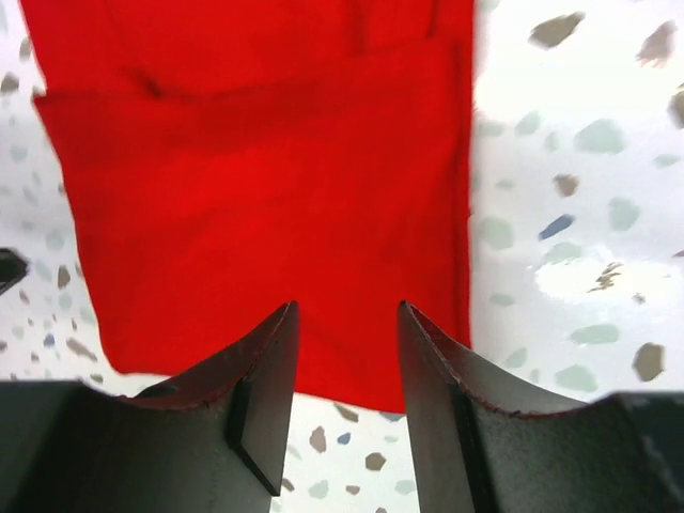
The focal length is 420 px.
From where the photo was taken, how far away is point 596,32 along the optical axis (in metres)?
0.171

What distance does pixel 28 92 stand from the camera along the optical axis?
27.2 cm

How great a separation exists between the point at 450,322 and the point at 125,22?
23.9 cm

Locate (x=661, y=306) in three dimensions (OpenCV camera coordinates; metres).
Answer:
(0.144, 0.020, 0.193)

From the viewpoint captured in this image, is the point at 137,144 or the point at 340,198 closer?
the point at 340,198

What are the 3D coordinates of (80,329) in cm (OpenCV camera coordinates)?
(-20.8, 5.1, 32.1)

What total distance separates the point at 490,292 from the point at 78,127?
0.254 m

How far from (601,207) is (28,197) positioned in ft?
1.191

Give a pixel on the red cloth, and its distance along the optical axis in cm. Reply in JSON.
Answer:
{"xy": [268, 182], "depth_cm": 22.6}

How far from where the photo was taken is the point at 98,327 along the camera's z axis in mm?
295

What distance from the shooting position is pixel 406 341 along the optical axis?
127mm

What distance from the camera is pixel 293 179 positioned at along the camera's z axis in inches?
8.72

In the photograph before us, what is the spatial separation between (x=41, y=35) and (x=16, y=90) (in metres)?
0.051

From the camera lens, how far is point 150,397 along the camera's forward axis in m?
0.067

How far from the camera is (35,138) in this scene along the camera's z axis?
0.281 m

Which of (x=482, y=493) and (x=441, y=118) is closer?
(x=482, y=493)

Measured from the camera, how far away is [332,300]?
236 mm

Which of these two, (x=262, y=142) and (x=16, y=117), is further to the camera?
(x=16, y=117)
